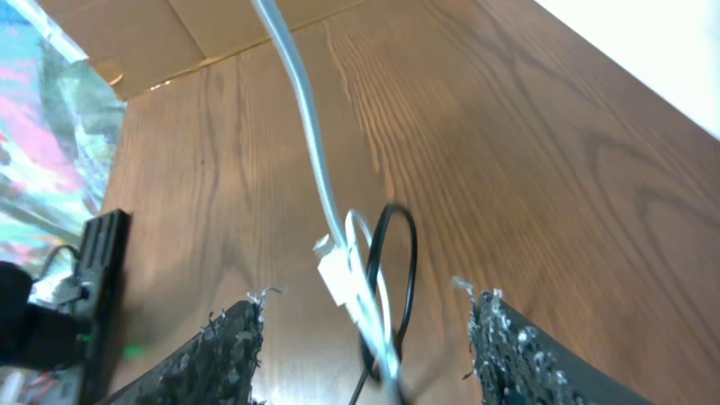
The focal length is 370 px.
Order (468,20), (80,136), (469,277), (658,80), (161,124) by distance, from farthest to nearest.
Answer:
1. (80,136)
2. (161,124)
3. (468,20)
4. (658,80)
5. (469,277)

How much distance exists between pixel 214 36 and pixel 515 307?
73.8cm

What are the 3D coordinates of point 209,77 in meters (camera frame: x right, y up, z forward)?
(-0.303, 0.255, 0.751)

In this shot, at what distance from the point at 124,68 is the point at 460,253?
0.770 meters

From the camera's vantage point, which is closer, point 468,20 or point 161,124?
point 468,20

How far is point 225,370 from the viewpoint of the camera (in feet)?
0.285

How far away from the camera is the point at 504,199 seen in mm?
411

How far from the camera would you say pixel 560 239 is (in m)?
0.369

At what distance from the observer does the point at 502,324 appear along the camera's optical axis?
80 millimetres

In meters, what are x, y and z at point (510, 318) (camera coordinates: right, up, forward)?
(0.034, -0.026, 0.081)

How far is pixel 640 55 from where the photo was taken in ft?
1.455

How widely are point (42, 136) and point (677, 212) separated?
1151 mm

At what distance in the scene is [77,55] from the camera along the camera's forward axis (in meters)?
0.714

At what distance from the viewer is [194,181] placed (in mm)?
575

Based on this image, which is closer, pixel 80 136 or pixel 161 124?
pixel 161 124

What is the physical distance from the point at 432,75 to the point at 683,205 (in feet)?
1.158

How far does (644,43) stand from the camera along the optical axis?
0.432m

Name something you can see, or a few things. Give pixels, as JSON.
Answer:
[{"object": "white plug", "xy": [335, 271]}]
